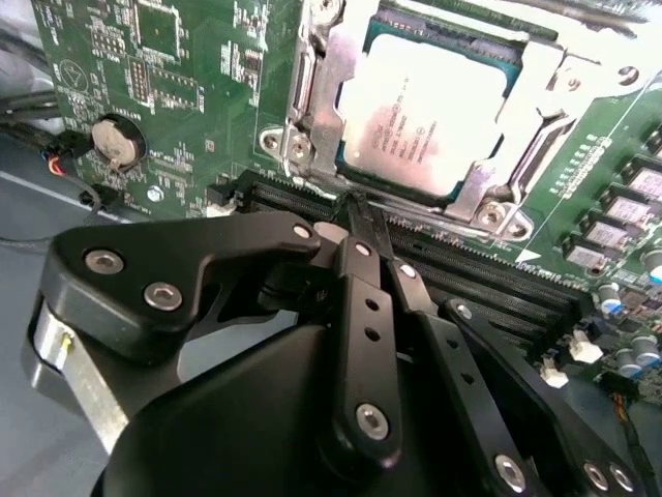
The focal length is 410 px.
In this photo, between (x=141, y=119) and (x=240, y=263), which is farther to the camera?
(x=141, y=119)

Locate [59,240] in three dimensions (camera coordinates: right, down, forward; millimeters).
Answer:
(-48, -1, 72)

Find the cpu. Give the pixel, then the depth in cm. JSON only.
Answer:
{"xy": [424, 109], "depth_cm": 12.1}

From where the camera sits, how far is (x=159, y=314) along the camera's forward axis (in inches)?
2.73

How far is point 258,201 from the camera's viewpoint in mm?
166

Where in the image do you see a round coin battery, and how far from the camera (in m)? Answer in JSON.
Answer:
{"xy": [111, 142], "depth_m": 0.169}

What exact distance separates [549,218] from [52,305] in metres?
0.14

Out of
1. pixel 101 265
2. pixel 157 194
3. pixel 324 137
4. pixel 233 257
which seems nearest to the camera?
pixel 101 265

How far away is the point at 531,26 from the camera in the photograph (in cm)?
10.4

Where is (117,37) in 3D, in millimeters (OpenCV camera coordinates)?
(-76, -74, 145)

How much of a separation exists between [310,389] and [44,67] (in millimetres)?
189

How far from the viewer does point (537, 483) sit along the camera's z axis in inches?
2.65

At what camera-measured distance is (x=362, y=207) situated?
151 mm

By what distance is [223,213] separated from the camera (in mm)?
160

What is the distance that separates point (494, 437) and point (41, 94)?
0.22 meters

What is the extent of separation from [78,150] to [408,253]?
0.15 metres

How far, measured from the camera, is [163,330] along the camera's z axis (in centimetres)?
6.8

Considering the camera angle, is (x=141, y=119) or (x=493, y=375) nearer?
(x=493, y=375)

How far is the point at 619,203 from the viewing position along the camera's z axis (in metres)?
0.12
